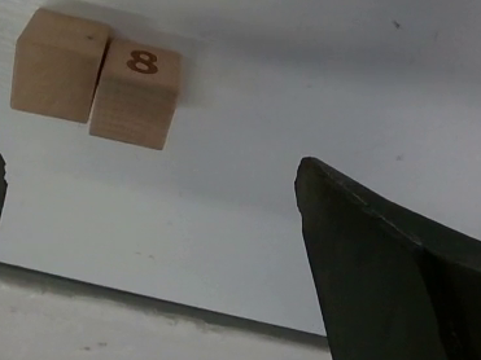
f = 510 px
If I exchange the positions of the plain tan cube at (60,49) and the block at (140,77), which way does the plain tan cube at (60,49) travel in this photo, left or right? right
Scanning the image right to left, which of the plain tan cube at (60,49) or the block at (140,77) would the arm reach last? the plain tan cube
